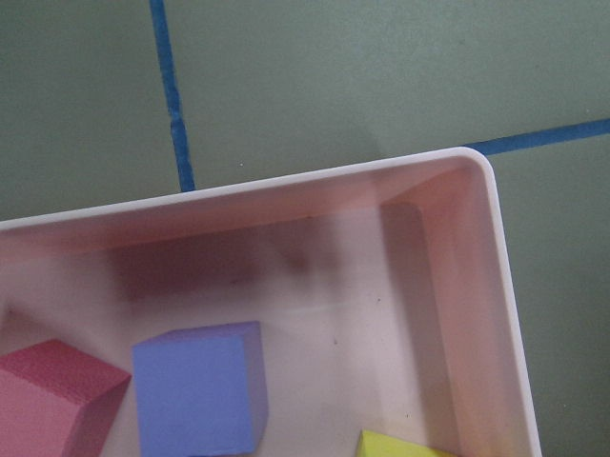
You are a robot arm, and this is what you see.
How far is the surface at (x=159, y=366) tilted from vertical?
88 deg
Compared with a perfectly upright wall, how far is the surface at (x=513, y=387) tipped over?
4 deg
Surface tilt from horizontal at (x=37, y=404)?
2 deg
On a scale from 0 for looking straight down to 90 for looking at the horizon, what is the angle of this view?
5 deg
